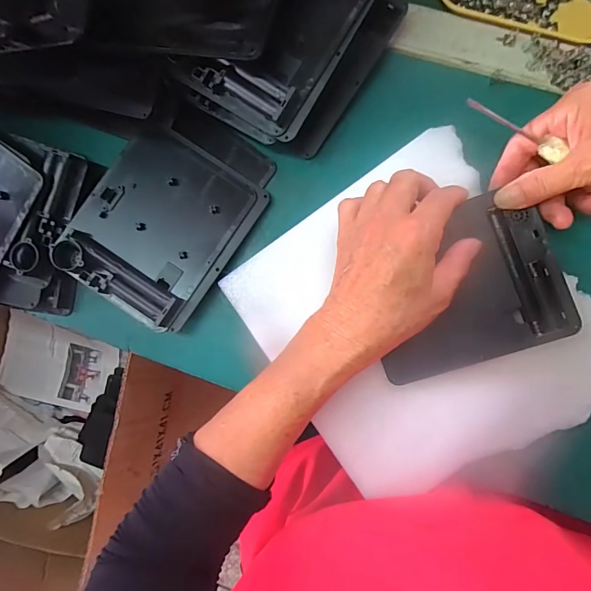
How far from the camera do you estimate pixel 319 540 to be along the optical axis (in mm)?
252

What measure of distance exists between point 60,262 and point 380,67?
0.29 m

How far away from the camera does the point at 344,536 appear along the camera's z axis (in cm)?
25.5

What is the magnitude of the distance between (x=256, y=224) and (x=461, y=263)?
0.514 feet

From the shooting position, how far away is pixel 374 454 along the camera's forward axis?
29.9 centimetres

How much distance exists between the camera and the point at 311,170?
0.32m

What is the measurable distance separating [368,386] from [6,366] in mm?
908

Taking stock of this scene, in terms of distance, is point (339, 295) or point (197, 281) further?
point (197, 281)

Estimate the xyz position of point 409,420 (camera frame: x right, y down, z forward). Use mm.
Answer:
(87, 94, 296)

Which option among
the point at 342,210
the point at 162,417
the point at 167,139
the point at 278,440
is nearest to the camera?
the point at 278,440

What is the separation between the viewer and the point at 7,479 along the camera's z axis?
741 millimetres

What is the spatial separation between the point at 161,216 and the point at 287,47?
152mm

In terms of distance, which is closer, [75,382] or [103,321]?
[103,321]

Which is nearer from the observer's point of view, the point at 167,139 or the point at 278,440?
the point at 278,440

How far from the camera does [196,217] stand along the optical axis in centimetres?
30.9

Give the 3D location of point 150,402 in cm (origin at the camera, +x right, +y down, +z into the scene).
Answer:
(-18.1, 13.3, 48.5)

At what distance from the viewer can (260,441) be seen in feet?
0.79

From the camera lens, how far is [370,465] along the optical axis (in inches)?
11.80

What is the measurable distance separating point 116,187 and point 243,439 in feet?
0.70

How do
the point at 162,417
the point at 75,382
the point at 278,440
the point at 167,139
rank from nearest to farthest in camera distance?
the point at 278,440, the point at 167,139, the point at 162,417, the point at 75,382

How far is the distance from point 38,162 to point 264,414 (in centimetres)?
25.3

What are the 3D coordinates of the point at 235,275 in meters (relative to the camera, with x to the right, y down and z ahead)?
(-0.047, -0.016, 0.308)

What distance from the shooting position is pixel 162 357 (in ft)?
1.07
